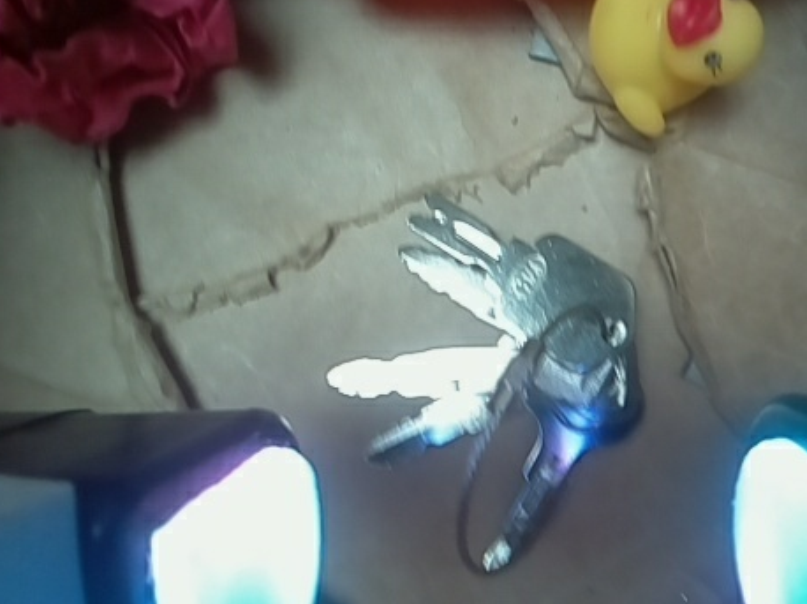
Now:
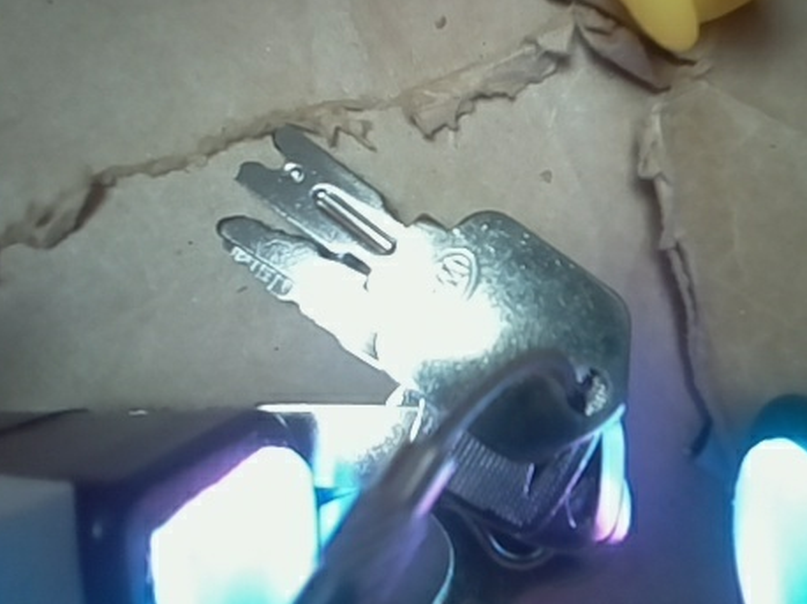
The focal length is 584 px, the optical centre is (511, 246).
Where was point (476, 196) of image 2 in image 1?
[543, 224]
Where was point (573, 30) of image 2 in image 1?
[595, 119]
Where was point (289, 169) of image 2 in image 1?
[436, 216]
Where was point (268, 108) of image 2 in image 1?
[420, 182]
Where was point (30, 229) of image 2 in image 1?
[297, 259]
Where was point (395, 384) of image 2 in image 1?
[503, 333]
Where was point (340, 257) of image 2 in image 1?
[469, 266]
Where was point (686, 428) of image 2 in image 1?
[677, 356]
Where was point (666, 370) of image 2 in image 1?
[663, 322]
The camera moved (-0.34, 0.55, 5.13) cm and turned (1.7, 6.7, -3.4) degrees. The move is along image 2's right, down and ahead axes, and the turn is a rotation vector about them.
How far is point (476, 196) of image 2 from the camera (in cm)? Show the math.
Match in image 1: (543, 224)
Lens distortion: small
Corrected for the turn = (543, 224) rotated by (-1.7, -6.7, 3.4) degrees = (475, 241)
Parallax in y = 241 - 196 = 45 px
Pixels from centre = 241 - 246 = -5 px
Depth = (focal length * move down - pixels from centre * move ahead) / parallax = (584 * 0.55 - (-5) * 5.13) / 45 = (321.2 - (-25.65)) / 45 = 346.85 / 45 = 7.7 cm
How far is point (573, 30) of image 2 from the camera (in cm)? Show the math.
Match in image 1: (595, 119)
Lens distortion: small
Corrected for the turn = (595, 119) rotated by (-1.7, -6.7, 3.4) degrees = (533, 141)
Parallax in y = 141 - 30 = 111 px
Pixels from centre = 141 - 246 = -105 px
Depth = (focal length * move down - pixels from centre * move ahead) / parallax = (584 * 0.55 - (-105) * 5.13) / 111 = (321.2 - (-538.65)) / 111 = 859.85 / 111 = 7.7 cm
